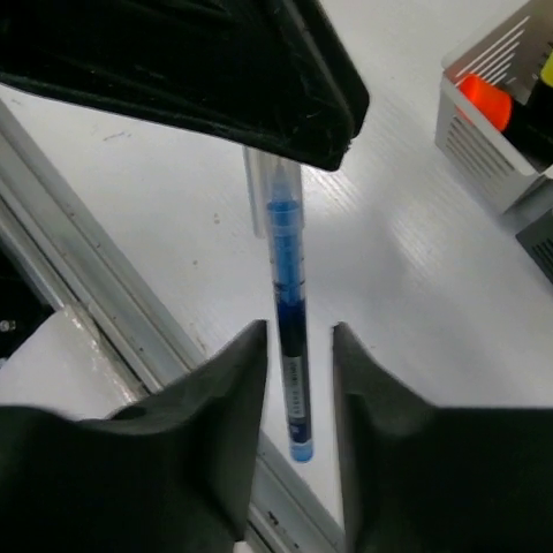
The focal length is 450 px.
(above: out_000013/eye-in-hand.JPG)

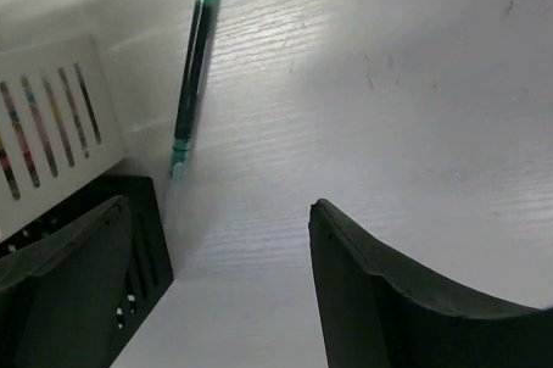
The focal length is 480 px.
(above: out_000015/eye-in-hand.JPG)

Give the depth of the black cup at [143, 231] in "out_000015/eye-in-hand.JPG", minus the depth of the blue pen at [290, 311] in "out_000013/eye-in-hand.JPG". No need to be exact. 141 mm
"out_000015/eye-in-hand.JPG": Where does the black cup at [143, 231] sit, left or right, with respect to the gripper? left
